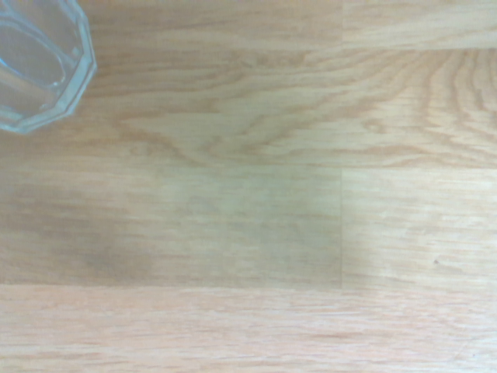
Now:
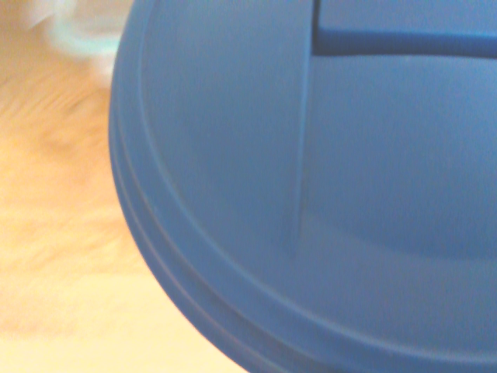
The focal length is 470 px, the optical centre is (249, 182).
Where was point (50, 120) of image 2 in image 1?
out of view
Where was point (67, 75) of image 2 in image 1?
out of view
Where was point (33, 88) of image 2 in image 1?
out of view
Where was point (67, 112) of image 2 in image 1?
out of view
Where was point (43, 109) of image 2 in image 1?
out of view
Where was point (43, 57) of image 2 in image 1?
out of view
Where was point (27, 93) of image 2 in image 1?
out of view
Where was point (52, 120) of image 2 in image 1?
out of view
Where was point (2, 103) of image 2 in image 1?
out of view
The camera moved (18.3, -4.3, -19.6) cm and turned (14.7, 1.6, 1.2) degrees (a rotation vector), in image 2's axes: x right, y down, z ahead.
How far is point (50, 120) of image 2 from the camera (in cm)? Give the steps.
In image 1: out of view, so can't triangulate
Estimated depth ≈ 43.0 cm
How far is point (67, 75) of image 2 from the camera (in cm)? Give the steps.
In image 1: out of view, so can't triangulate
Estimated depth ≈ 44.4 cm
